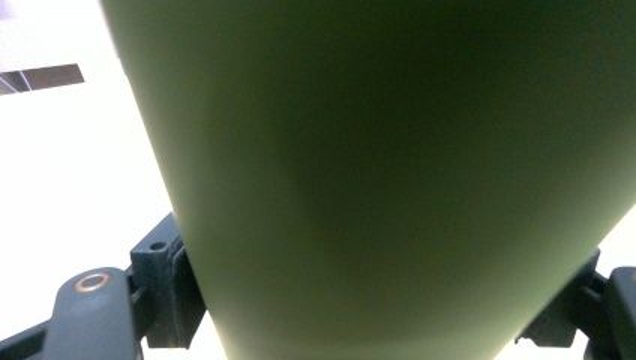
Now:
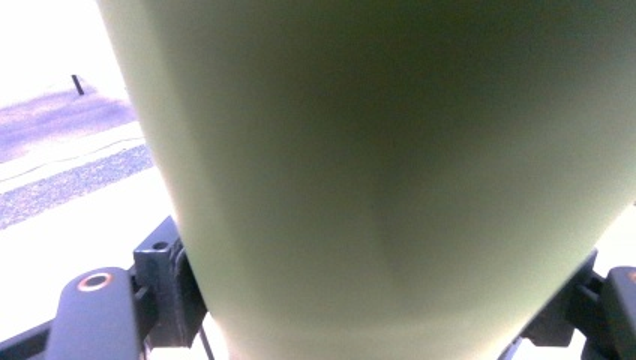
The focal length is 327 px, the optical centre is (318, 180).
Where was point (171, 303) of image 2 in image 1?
on the gripper
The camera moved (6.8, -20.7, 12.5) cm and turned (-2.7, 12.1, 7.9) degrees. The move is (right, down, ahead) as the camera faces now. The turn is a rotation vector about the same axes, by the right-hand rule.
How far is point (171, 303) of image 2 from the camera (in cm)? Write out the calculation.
Same point in image 1: it moves with the camera, so can't triangulate
Estimated depth ≈ 7.1 cm
